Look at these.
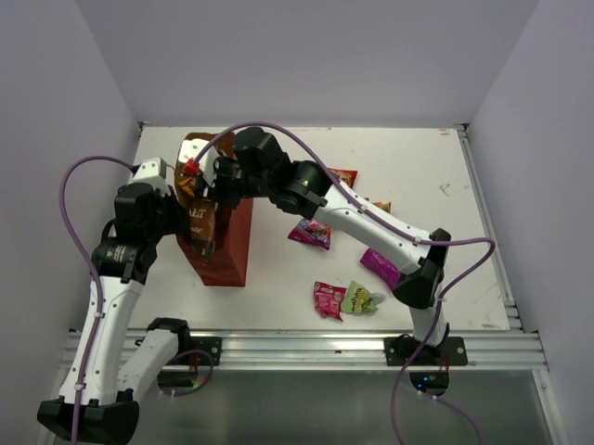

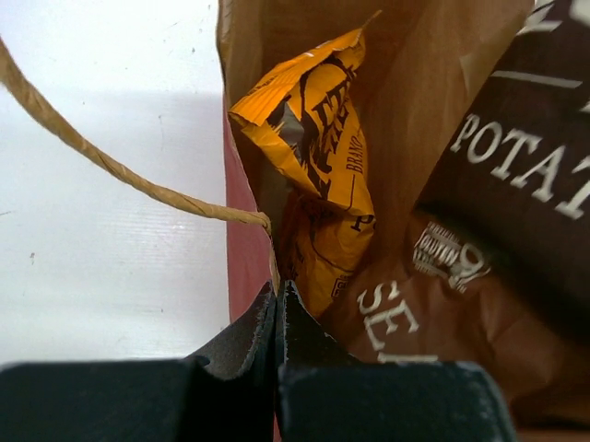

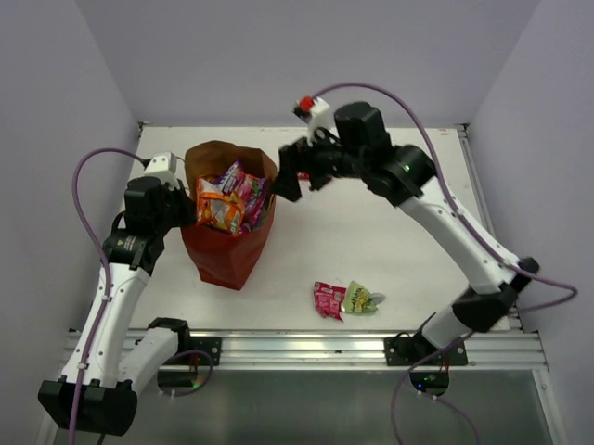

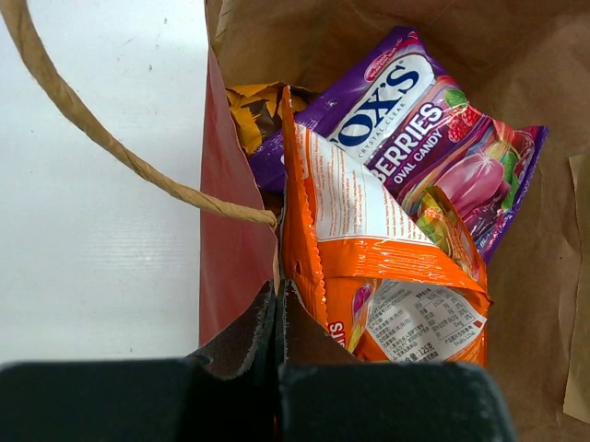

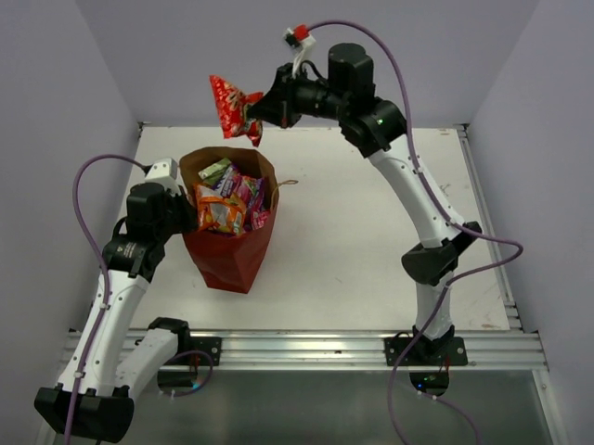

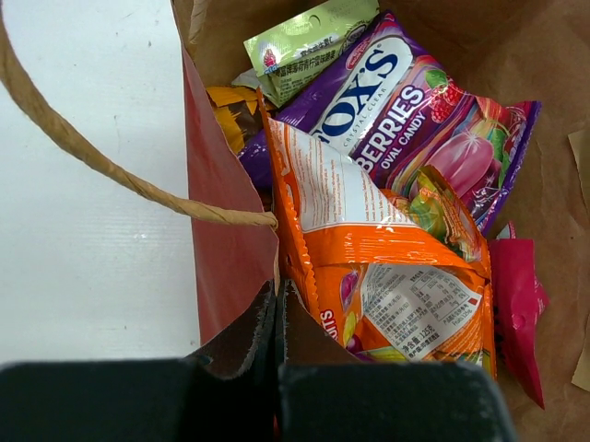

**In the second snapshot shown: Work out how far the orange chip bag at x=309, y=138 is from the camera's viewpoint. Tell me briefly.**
Looks like 16.9 cm.

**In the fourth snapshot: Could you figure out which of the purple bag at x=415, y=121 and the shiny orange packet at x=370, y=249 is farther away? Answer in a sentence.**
The purple bag lies farther out.

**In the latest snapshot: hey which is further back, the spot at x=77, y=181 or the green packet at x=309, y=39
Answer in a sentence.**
The spot at x=77, y=181 is further.

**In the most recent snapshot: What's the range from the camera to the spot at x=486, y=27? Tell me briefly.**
About 21.8 cm.

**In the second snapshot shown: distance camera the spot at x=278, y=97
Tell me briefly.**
15.8 cm or so.

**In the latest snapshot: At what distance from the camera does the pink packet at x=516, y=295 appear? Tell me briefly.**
Maybe 19.0 cm.

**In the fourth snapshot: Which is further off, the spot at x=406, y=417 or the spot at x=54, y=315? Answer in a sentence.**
The spot at x=54, y=315 is farther.

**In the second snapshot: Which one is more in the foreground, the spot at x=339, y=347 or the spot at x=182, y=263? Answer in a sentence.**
The spot at x=339, y=347 is in front.

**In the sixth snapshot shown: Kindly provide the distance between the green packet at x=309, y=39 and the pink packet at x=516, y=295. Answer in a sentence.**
That's roughly 18.0 cm.

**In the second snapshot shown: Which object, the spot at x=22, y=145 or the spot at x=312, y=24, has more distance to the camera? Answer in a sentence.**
The more distant is the spot at x=22, y=145.

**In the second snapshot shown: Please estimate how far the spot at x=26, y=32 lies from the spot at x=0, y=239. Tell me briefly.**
About 21.9 cm.

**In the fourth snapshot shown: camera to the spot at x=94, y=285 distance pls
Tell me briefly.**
Maybe 32.7 cm.

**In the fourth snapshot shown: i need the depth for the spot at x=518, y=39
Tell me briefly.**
Roughly 21.0 cm.

